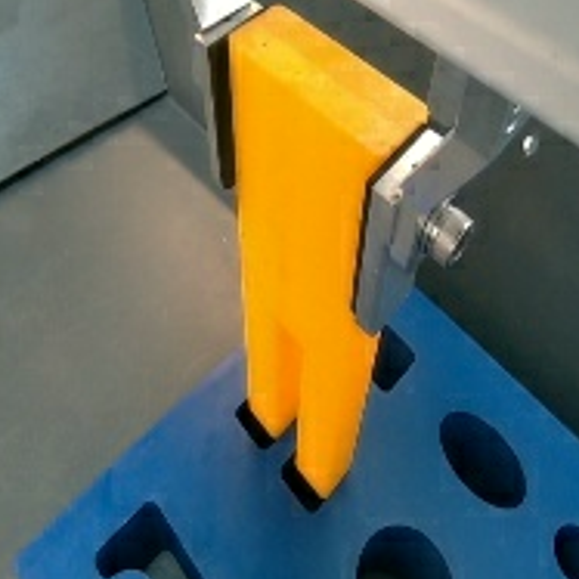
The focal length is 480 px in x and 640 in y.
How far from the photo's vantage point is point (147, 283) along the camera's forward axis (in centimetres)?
34.5

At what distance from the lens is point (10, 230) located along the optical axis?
14.27 inches

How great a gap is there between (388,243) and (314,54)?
0.138 ft

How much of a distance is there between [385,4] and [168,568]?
0.763ft

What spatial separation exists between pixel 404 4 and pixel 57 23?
415 millimetres

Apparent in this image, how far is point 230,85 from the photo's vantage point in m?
0.14

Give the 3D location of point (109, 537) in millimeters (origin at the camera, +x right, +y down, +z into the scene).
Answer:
(-79, 82, 207)

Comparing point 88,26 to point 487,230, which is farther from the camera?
point 88,26

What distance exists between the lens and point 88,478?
27.1 cm

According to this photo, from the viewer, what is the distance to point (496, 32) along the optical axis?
0.07 meters

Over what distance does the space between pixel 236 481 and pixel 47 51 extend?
33.3 centimetres

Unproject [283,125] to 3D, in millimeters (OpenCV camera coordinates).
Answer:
(-2, -32, 127)

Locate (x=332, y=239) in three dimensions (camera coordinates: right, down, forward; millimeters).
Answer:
(12, -10, 132)

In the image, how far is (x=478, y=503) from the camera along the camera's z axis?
225mm

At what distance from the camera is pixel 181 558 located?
0.23 metres

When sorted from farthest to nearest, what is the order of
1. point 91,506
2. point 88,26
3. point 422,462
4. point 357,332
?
point 88,26 > point 422,462 > point 91,506 > point 357,332

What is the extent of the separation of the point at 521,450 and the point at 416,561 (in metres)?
0.07

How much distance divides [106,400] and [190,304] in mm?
75

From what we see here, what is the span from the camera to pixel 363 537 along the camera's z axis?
21.4 centimetres

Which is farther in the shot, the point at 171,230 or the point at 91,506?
the point at 171,230

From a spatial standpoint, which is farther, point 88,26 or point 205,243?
point 88,26

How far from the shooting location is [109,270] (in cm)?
34.9

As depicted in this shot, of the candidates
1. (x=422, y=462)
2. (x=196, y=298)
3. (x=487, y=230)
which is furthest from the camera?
(x=196, y=298)
